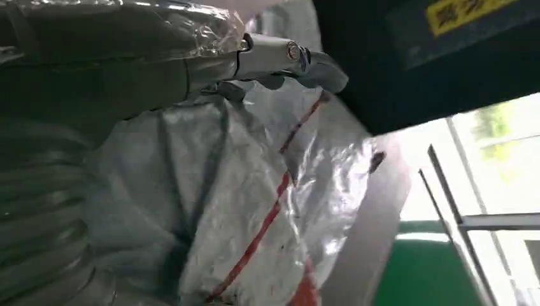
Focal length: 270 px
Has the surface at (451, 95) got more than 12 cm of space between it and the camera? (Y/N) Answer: Y.
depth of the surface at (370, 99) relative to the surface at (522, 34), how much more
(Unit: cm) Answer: 8.0
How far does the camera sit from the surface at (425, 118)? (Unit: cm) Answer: 24.0
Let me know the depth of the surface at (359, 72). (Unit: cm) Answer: 25.6
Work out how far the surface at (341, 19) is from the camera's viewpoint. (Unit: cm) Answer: 24.4
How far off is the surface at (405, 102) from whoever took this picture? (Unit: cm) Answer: 24.3
